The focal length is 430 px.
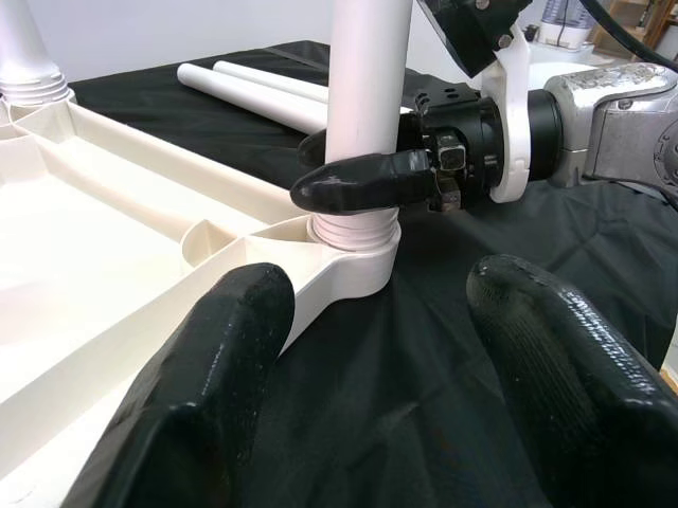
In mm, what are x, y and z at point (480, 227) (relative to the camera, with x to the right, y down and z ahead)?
(101, -20, 324)

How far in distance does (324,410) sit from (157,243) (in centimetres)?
14.2

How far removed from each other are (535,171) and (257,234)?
0.146m

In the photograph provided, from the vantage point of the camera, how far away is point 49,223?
0.895 feet

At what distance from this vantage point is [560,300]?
0.232 feet

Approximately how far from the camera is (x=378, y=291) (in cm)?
26.6

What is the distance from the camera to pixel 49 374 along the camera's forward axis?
14.2 cm

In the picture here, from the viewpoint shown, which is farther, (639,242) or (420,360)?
(639,242)

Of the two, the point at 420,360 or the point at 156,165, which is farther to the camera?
the point at 156,165

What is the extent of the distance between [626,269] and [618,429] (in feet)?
0.942

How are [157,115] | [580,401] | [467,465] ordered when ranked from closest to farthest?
[580,401] → [467,465] → [157,115]

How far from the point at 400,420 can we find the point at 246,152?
0.285 metres

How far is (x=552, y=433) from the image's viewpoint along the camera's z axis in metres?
0.065

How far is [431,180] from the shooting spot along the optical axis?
20.4 cm

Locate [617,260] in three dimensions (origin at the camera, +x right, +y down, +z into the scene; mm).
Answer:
(191, 5, 303)

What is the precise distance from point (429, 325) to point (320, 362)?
0.067m

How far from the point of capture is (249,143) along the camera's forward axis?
419 mm

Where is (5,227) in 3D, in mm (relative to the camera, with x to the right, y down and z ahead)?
(-210, -17, 267)

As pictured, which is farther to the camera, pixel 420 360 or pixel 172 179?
pixel 172 179

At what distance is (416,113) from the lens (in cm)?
23.0

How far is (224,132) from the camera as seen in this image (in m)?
0.437

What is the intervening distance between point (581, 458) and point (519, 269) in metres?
0.035

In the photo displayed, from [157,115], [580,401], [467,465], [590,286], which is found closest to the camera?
[580,401]
